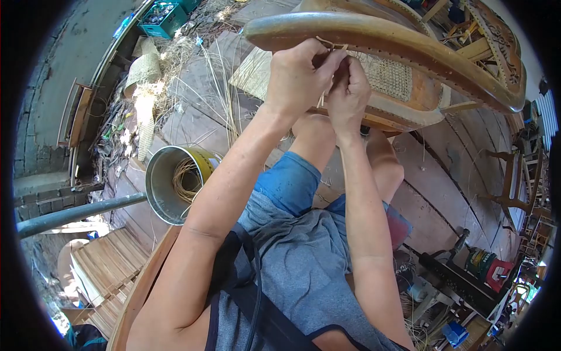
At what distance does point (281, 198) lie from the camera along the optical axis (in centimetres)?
41.5

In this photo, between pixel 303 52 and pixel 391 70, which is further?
pixel 391 70

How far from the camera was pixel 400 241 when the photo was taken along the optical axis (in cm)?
89.0

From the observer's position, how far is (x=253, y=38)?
182 mm

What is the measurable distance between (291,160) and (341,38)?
0.943 feet

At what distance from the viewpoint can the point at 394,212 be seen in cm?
86.5

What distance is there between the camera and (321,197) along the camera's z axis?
89.1cm

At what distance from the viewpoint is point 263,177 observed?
1.512 ft

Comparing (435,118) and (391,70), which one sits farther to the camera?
(391,70)

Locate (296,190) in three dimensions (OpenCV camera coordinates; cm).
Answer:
(1.9, 3.2, 41.3)

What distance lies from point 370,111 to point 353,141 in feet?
0.559

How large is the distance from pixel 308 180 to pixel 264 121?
0.720 feet

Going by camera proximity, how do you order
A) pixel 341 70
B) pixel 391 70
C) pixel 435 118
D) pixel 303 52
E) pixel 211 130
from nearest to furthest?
pixel 303 52, pixel 341 70, pixel 435 118, pixel 391 70, pixel 211 130

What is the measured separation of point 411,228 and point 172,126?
155.2 centimetres

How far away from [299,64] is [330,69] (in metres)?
0.049

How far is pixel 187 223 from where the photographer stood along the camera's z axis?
0.776 ft

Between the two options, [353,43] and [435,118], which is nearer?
[353,43]

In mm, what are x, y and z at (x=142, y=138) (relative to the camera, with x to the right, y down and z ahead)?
(-1151, -298, 1059)

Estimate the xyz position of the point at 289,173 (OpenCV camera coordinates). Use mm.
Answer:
(4, -7, 416)

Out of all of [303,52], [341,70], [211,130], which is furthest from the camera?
[211,130]

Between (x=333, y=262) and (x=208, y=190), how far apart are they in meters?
0.316

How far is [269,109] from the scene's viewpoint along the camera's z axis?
22.5 centimetres

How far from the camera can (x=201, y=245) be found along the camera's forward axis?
213 mm
